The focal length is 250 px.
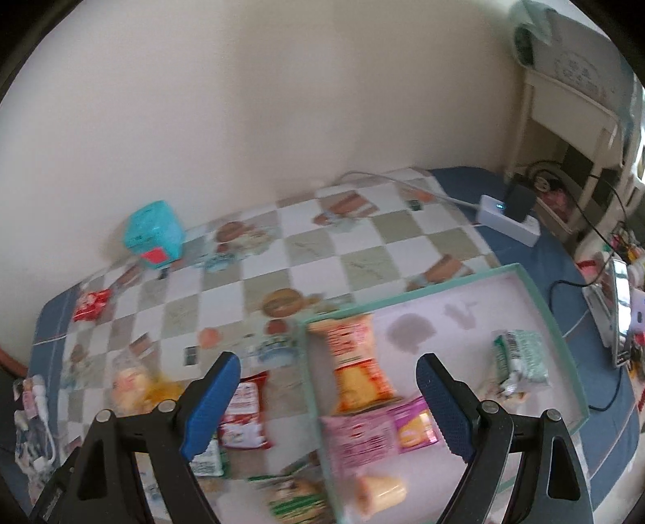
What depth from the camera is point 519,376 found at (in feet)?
0.519

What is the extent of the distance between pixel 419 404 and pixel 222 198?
0.410 meters

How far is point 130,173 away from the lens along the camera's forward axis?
0.307 m

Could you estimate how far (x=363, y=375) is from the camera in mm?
195

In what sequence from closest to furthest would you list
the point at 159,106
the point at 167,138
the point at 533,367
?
the point at 533,367
the point at 159,106
the point at 167,138

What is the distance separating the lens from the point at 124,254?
1.316 ft

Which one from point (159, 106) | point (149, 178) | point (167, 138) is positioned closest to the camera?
point (159, 106)

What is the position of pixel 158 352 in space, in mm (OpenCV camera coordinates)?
(-222, 115, 268)

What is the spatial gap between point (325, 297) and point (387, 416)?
158mm

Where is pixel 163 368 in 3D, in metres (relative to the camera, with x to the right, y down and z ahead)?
(-0.206, 0.132, 0.252)

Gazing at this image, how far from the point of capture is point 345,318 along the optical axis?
24.9 centimetres

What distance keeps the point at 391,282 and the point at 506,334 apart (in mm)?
150

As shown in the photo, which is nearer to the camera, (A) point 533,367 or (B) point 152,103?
(A) point 533,367

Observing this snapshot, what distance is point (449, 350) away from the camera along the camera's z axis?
0.231 meters

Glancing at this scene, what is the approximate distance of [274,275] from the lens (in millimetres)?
326

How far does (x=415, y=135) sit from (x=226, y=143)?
0.327 m

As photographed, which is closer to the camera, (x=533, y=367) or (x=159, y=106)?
(x=533, y=367)

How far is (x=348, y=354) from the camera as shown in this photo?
0.206 meters

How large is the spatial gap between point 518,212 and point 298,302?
0.355 meters

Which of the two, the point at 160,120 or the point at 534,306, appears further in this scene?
the point at 160,120

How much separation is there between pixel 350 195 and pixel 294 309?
8.60 inches

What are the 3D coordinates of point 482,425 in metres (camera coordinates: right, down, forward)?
(0.052, 0.051, 0.055)

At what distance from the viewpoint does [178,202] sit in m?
0.377
